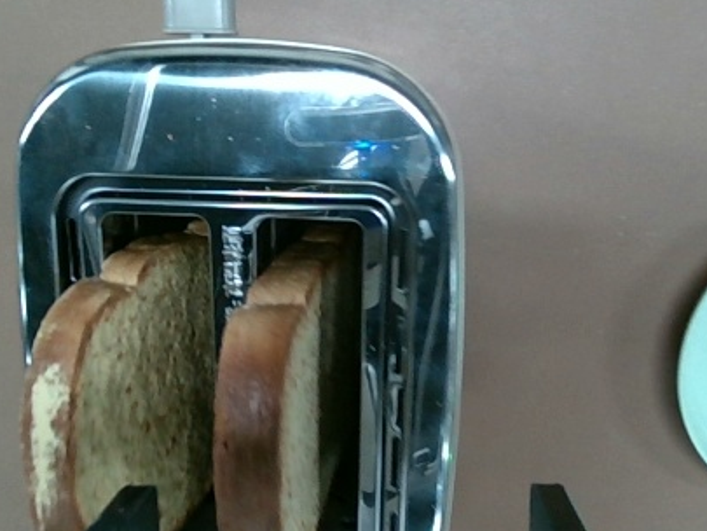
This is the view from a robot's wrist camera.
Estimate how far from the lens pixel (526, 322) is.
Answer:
41.9 cm
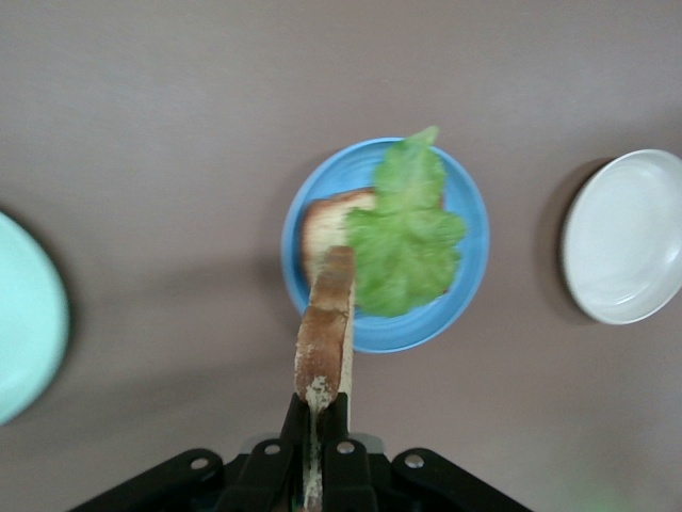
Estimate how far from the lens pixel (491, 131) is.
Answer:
41.1 cm
